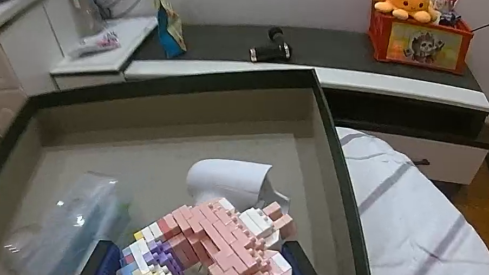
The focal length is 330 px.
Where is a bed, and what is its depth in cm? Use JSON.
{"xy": [419, 227], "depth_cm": 20.3}
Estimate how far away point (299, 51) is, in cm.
97.8
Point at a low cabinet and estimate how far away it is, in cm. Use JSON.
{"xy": [409, 81], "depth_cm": 81.3}
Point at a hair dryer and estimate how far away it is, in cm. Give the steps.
Position in the image: (230, 176)
Edge pixels: (186, 179), (276, 190)
Size in pixels = √((276 − 186)² + (190 − 179)²) = 91 px
Actual size ≈ 5.3 cm
Depth = focal length × actual size ÷ size in pixels = 330 × 5.3 ÷ 91 = 19.2 cm
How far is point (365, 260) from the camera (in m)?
0.144
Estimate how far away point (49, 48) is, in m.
1.074
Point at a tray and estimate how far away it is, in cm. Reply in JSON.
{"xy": [333, 141], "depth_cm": 21.1}
